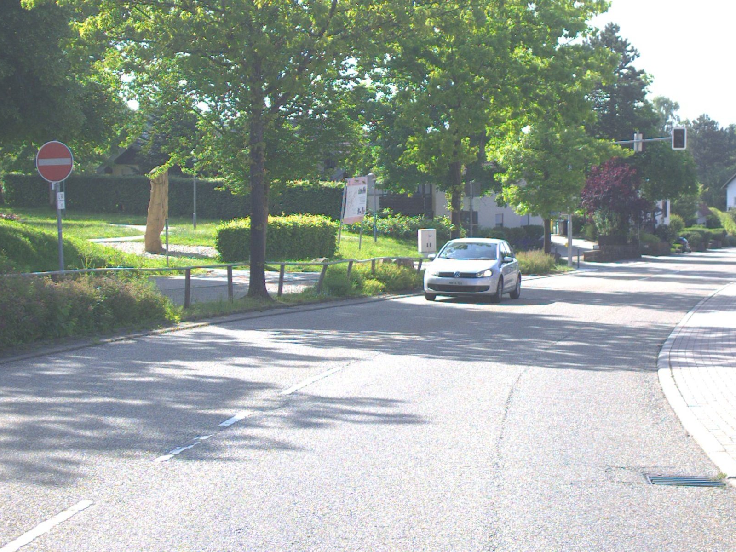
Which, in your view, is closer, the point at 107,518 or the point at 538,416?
the point at 107,518

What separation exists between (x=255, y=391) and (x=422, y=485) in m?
5.71

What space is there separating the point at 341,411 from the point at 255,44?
15.7m

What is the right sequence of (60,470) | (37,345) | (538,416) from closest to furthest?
(60,470)
(538,416)
(37,345)

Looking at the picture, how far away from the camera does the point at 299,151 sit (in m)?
51.8

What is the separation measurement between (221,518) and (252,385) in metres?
7.25

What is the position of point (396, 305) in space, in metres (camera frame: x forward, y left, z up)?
(32.58, -0.59, -0.60)

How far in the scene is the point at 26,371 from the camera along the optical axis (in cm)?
1654

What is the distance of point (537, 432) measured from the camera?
12.7 m

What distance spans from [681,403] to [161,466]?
652cm

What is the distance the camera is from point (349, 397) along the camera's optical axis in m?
14.8

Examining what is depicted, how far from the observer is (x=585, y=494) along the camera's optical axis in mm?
9704

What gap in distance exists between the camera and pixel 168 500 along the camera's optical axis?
355 inches

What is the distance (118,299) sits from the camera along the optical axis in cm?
2205

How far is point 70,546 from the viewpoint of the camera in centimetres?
776

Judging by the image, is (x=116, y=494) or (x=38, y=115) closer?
(x=116, y=494)

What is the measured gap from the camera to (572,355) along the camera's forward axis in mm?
20763

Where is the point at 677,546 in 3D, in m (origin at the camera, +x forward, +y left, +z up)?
(8.07, -1.58, -1.37)

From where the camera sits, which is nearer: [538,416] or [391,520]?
[391,520]

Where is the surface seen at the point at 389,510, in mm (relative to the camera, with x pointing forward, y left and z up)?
(8910, -121, -1318)

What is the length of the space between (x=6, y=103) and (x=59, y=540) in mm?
34923

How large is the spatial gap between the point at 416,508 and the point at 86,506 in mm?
1864

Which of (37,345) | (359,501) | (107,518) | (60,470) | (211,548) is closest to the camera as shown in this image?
(211,548)
